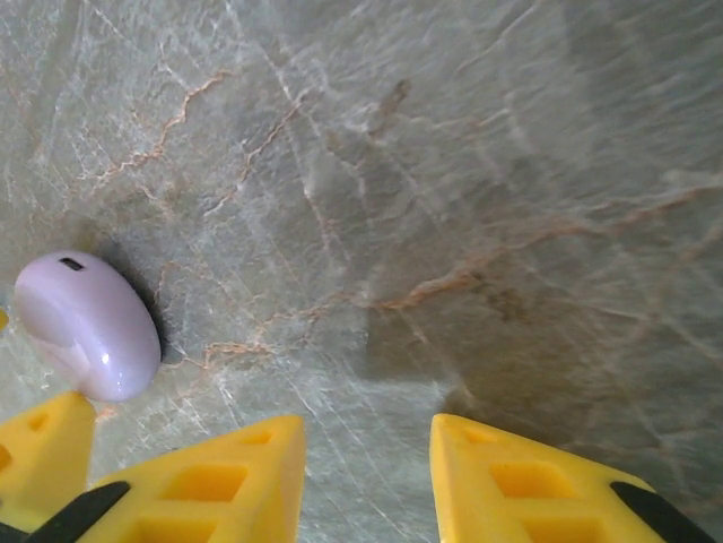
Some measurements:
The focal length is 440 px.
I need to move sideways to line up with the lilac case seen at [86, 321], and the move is eight centimetres to the left.
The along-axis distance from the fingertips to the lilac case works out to three centimetres.
